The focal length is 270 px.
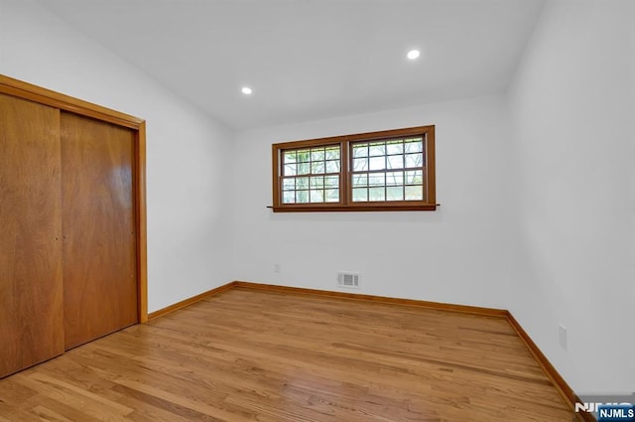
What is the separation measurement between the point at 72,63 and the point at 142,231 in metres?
1.60

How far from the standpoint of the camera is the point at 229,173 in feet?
13.7

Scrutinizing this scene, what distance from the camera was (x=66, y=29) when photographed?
2.24m

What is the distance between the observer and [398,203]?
3.29 metres

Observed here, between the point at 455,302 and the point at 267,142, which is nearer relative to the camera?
the point at 455,302

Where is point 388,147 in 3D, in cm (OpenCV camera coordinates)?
(92, -82, 343)

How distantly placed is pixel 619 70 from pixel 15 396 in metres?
3.71

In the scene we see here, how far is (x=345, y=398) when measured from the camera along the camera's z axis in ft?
5.34

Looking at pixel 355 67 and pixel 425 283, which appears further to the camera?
pixel 425 283

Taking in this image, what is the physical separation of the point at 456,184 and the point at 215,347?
118 inches

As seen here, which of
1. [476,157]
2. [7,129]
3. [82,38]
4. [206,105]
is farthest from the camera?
[206,105]

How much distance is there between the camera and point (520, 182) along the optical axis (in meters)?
2.45

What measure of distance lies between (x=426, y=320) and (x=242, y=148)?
3452mm

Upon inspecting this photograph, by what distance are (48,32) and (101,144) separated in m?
0.90

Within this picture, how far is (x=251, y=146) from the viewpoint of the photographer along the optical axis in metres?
4.11

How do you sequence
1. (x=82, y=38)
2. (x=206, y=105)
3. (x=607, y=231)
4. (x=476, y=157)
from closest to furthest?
1. (x=607, y=231)
2. (x=82, y=38)
3. (x=476, y=157)
4. (x=206, y=105)

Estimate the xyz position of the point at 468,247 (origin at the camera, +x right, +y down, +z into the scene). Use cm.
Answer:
(172, 42, 302)

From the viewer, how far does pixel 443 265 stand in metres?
3.11

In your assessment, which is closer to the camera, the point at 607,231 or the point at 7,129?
the point at 607,231

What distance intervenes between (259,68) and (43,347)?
304 cm

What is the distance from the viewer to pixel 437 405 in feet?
5.10

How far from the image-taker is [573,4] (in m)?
1.46

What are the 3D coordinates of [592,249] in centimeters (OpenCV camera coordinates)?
(141, 20, 136)
